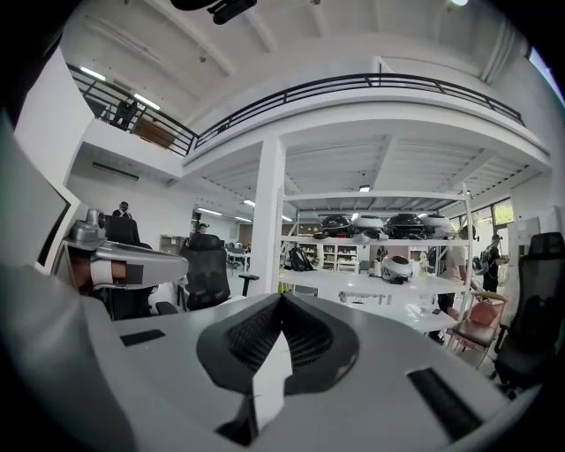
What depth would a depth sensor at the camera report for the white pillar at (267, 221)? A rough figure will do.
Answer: 1.3 metres
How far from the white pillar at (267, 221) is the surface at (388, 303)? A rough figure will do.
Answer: 2.1 metres
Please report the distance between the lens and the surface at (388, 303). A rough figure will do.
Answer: 1.6 metres
